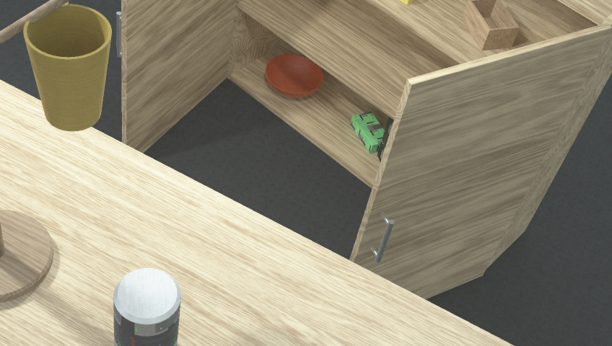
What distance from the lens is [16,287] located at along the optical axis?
0.971 m

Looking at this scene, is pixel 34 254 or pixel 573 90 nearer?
pixel 34 254

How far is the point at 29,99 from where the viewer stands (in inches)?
46.52

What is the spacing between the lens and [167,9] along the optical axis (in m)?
1.938

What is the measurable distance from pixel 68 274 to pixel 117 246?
0.069 m

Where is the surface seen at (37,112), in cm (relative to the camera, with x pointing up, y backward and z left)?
(8.0, -116.8, 35.8)

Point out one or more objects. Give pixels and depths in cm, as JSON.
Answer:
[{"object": "cup", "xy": [70, 76], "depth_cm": 80.0}]

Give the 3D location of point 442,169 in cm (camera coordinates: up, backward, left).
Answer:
(0.7, -160.3, -24.8)

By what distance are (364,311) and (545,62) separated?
0.683 meters

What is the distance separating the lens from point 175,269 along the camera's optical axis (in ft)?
3.397

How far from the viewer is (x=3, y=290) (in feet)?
3.169

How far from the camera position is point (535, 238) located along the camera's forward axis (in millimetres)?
2202

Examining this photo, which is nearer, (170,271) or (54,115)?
(54,115)

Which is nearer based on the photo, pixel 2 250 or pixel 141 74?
pixel 2 250

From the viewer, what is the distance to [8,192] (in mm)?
1073

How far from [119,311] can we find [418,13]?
1.225 meters

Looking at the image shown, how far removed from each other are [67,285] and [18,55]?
151.5 centimetres

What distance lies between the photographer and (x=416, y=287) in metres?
1.948
